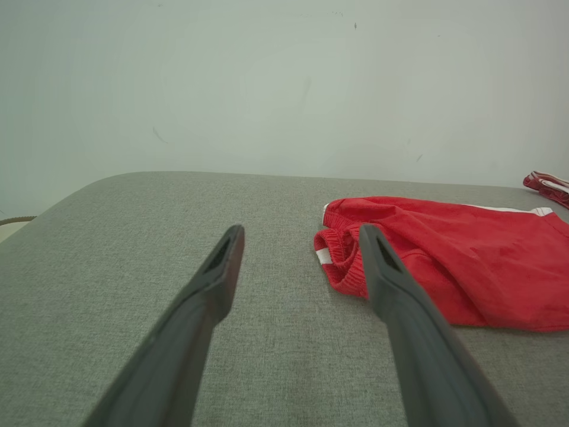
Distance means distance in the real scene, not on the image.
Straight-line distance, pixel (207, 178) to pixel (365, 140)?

0.340 m

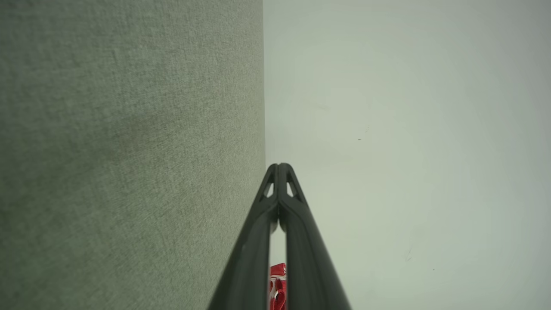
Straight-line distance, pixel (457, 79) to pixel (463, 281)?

0.466 m

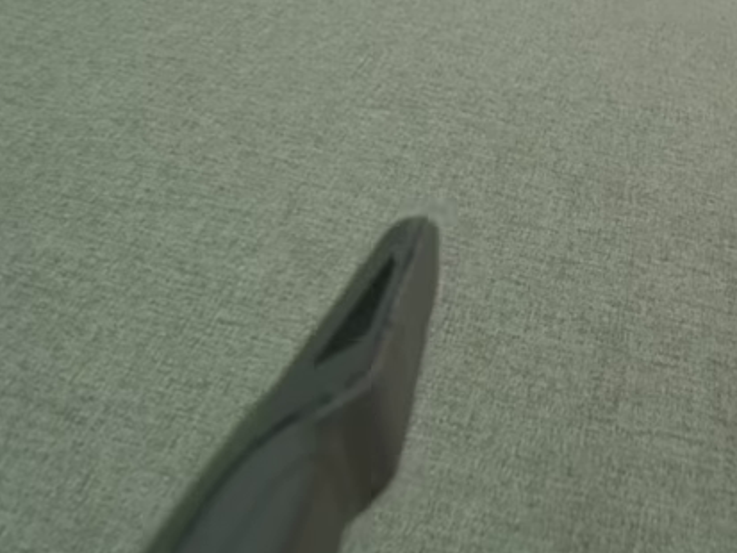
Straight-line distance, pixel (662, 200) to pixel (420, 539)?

0.124 m

